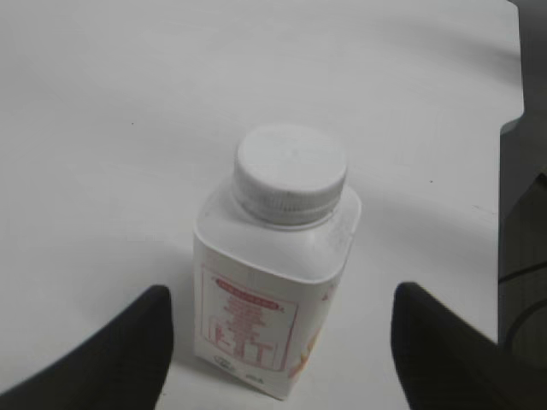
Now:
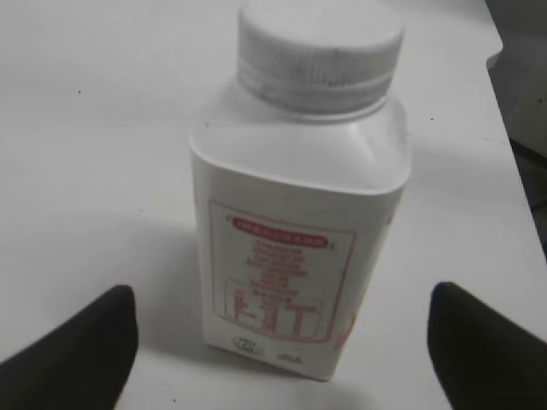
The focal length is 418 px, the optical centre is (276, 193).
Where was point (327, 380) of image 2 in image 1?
[283, 399]
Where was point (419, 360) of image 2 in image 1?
[361, 395]
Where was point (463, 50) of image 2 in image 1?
[480, 114]
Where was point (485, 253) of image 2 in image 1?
hidden
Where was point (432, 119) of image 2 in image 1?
[429, 182]
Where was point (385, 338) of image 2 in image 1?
[337, 374]
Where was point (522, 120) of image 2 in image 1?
out of view
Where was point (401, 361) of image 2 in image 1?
[345, 394]
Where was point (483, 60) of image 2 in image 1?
[497, 126]
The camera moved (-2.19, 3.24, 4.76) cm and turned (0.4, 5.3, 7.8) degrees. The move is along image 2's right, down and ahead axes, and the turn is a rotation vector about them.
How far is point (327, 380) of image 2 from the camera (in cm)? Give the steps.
Same point in image 1: (283, 399)
Lens distortion: small
Corrected for the turn = (283, 399) rotated by (-0.4, -5.3, -7.8) degrees = (273, 402)
Disparity in x = 273 - 327 = -54 px
Pixels from centre = 273 - 276 = -3 px
Depth = (focal length · move right - pixels from centre · move ahead) / disparity = (418 · (-2.19) - (-3) · 4.76) / (-54) = (-915.42 - (-14.28)) / (-54) = -901.14 / (-54) = 16.7 cm
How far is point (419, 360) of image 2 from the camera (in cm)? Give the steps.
Same point in image 1: (361, 395)
Lens distortion: small
Corrected for the turn = (361, 395) rotated by (-0.4, -5.3, -7.8) degrees = (348, 384)
Disparity in x = 348 - 419 = -71 px
Pixels from centre = 348 - 276 = 72 px
Depth = (focal length · move right - pixels from centre · move ahead) / disparity = (418 · (-2.19) - 72 · 4.76) / (-71) = (-915.42 - 342.72) / (-71) = -1258.14 / (-71) = 17.7 cm
